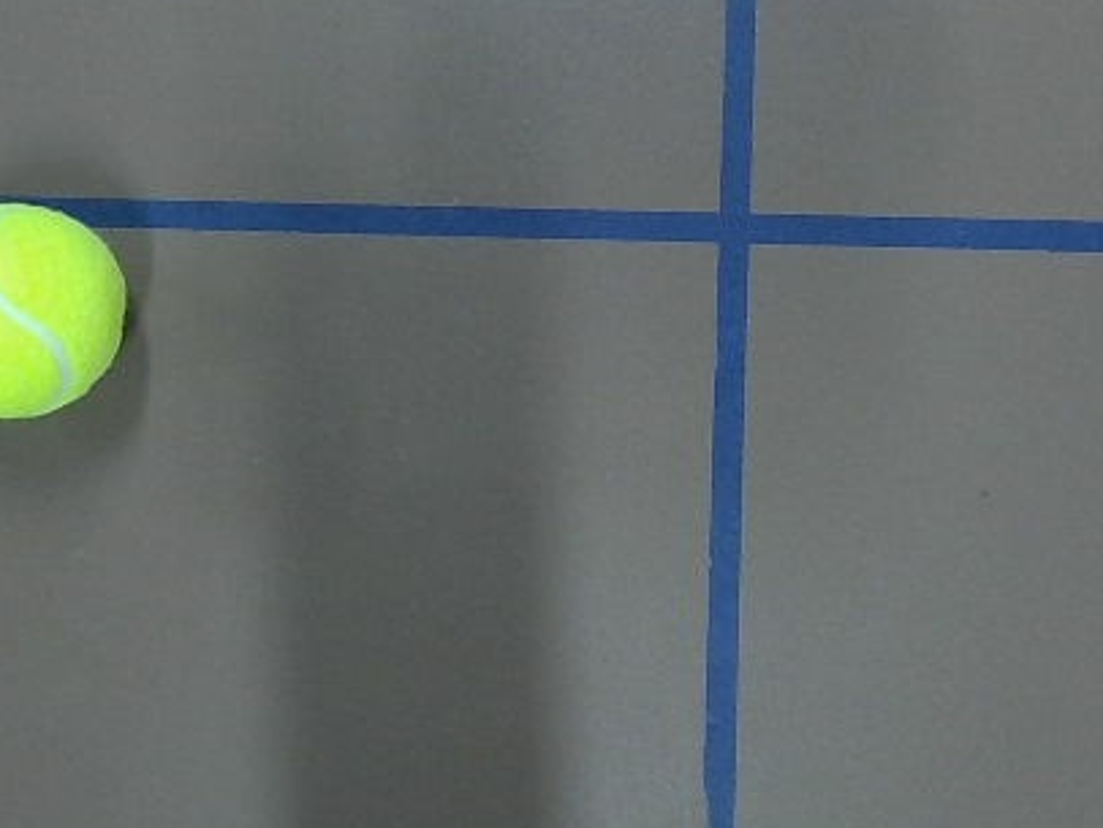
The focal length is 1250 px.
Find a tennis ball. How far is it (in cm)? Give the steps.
Position in the image: (12, 297)
Edges: (9, 204), (9, 416)
Apparent span = 416 - 204 = 212 px
Real span ~ 6.5 cm
Distance from the camera = focal length * real span / apparent span = 1250 * 6.5 / 212 = 38.3 cm
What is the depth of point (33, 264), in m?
0.38
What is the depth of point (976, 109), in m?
0.41
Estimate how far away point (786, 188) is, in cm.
41.5
